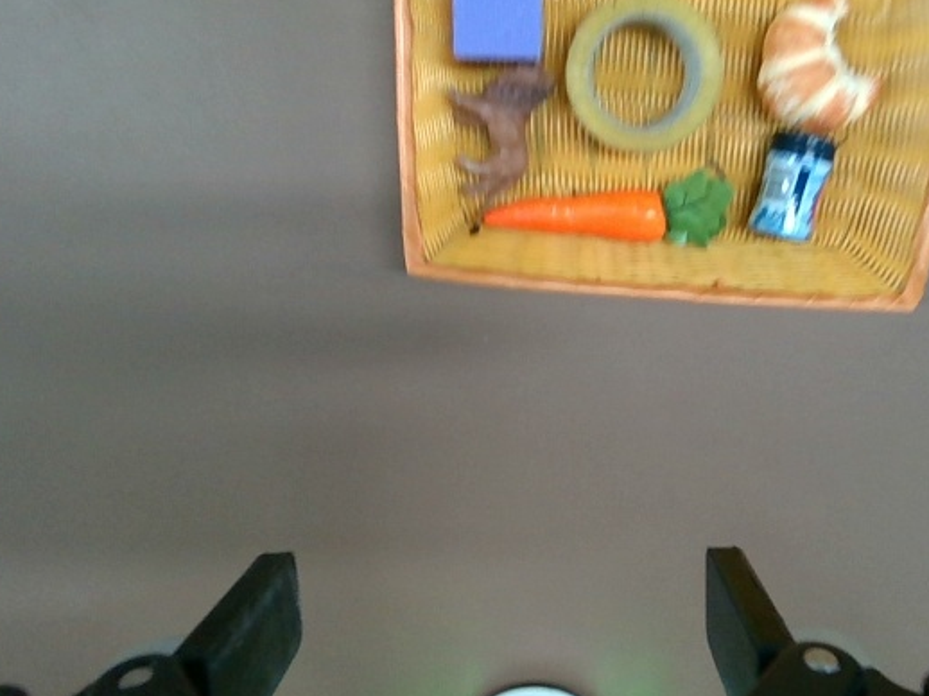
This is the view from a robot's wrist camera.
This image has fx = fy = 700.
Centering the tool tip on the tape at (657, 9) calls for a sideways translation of 8.8 cm right.
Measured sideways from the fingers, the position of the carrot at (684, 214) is 11.7 cm right.
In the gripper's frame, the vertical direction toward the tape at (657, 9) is up.
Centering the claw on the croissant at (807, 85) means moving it 19.9 cm right and 18.0 cm up.
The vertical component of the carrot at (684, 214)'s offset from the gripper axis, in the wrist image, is 8.8 cm up.
